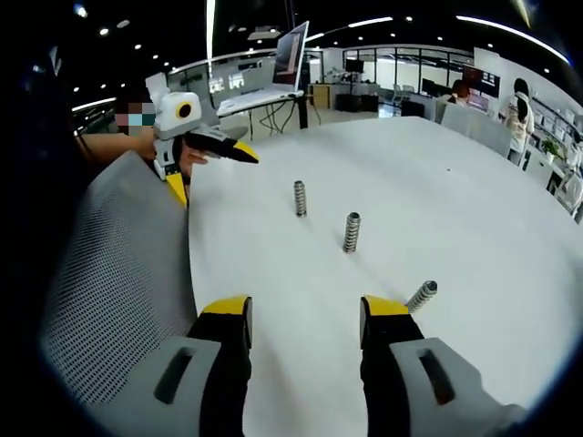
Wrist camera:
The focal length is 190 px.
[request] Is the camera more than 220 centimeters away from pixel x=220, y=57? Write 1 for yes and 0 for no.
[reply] 1
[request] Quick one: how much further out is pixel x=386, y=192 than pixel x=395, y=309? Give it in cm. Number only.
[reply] 25.0
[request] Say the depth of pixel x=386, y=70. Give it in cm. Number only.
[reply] 380.9
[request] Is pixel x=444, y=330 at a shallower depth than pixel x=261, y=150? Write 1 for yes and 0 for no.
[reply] 1
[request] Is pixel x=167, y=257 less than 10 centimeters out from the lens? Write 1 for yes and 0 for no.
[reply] 0
